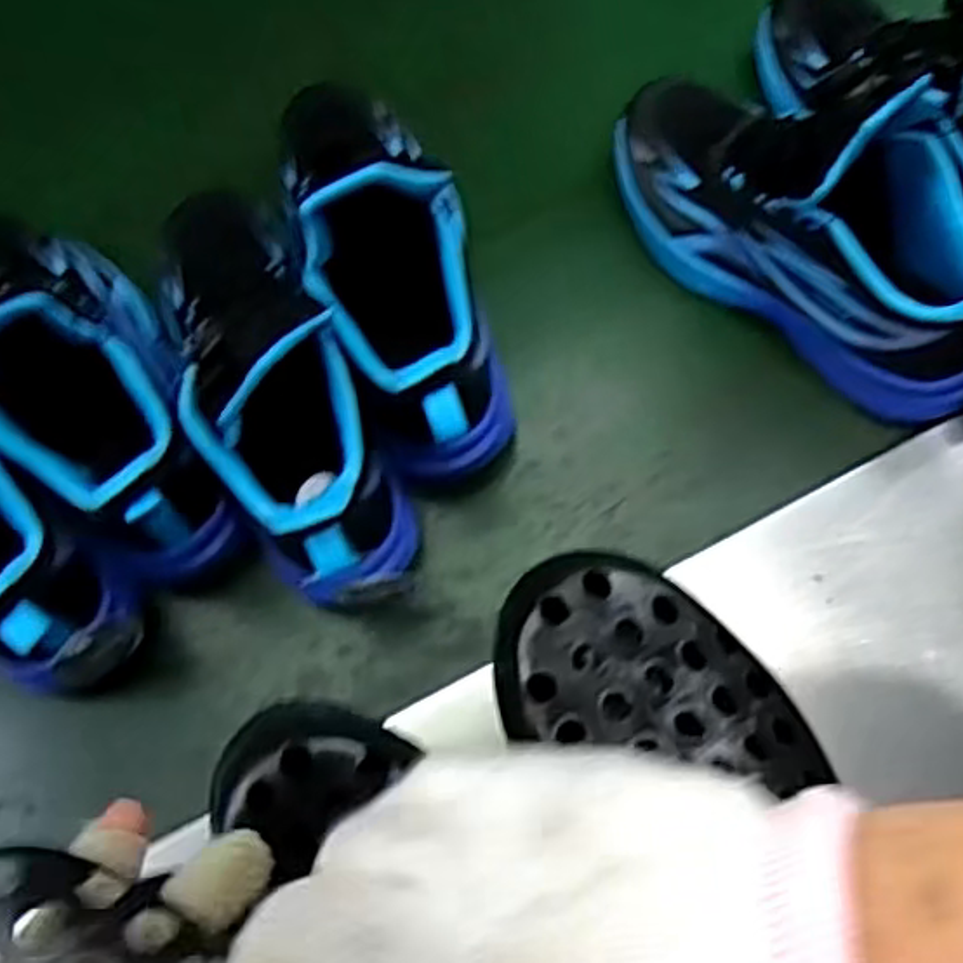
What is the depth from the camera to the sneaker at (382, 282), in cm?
56.9
